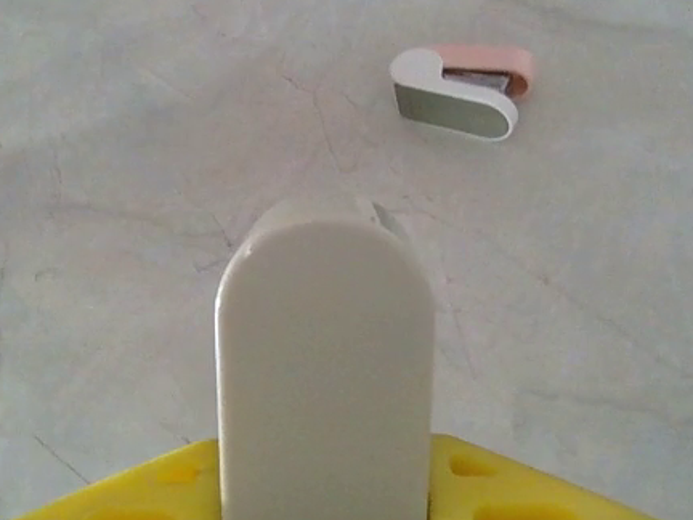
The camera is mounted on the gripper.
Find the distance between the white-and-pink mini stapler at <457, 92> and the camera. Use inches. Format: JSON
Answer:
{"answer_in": 11.6}
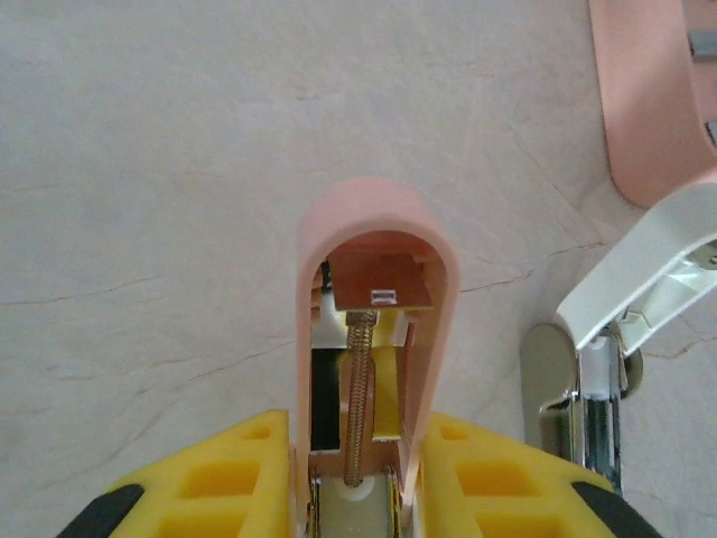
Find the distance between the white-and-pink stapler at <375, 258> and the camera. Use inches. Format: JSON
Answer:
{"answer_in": 2.4}
